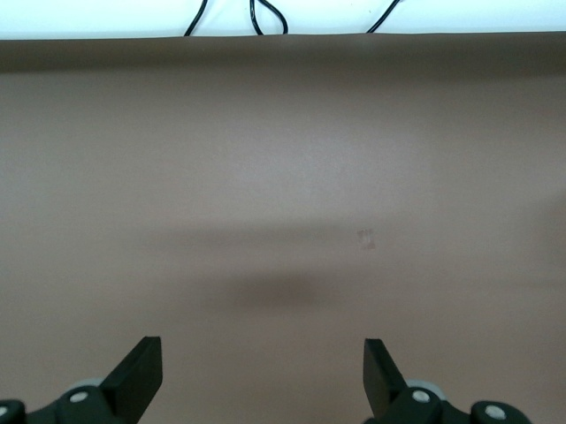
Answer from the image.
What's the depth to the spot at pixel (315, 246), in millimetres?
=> 476 mm or so.
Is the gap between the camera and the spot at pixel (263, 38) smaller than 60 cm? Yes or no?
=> Yes.
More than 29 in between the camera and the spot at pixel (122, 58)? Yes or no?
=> No.
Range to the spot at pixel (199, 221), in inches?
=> 18.6 in.
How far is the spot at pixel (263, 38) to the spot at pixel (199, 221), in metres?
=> About 0.261 m apart.
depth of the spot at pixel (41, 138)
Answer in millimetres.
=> The camera is 465 mm from the spot at pixel (41, 138).
